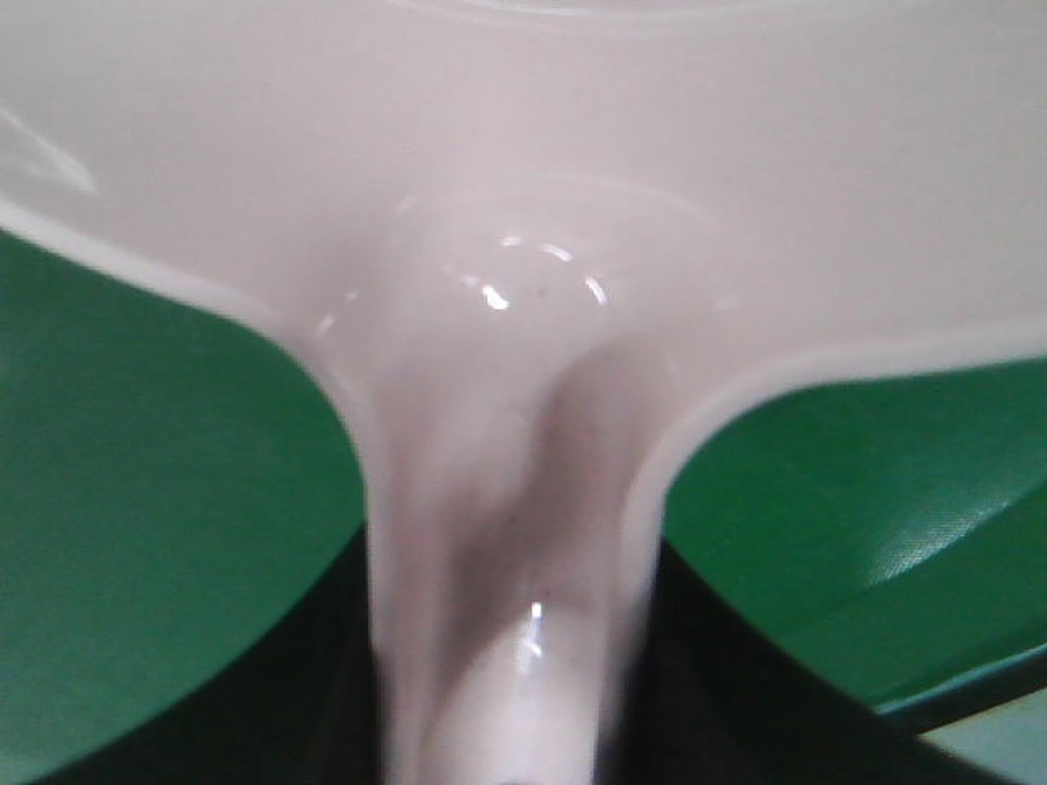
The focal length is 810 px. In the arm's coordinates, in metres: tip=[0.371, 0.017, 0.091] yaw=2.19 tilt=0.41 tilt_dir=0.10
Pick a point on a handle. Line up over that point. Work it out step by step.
Handle: at (507, 653)
Spot straight below the gripper: (500, 556)
Error right in the image ≈ 0.005 m
Error up in the image ≈ 0.012 m (as if seen from straight overhead; perspective puts the point's pixel below the landing spot)
Image right, in the arm's axes = (cos(yaw), sin(yaw)) = (cos(2.19), sin(2.19)) = (-0.580, 0.814)
Image up, in the arm's axes = (-sin(yaw), cos(yaw)) = (-0.814, -0.580)
Move = error right * image right + error up * image up = 0.005 * (-0.580, 0.814) + 0.012 * (-0.814, -0.580) = (-0.013, -0.003) m
Goal = tip + move = (0.371, 0.017) + (-0.013, -0.003) = (0.358, 0.014) m
Distance to move = sqrt((-0.013)^2 + (-0.003)^2) = 0.013 m
Lined up before the move (within 0.02 m)? 0.013 < 0.02, so yes
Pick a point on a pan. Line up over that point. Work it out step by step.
Pan: at (525, 197)
Spot straight below the gripper: (500, 556)
Error right in the image ≈ -0.004 m
Error up in the image ≈ 0.042 m
Image right, in the arm's axes = (cos(yaw), sin(yaw)) = (cos(2.19), sin(2.19)) = (-0.580, 0.814)
Image up, in the arm's axes = (-sin(yaw), cos(yaw)) = (-0.814, -0.580)
Move = error right * image right + error up * image up = -0.004 * (-0.580, 0.814) + 0.042 * (-0.814, -0.580) = (-0.032, -0.028) m
Goal = tip + move = (0.371, 0.017) + (-0.032, -0.028) = (0.339, -0.011) m
Distance to move = sqrt((-0.032)^2 + (-0.028)^2) = 0.043 m
Lined up before the move (within 0.02 m)? 0.043 >= 0.02, so no
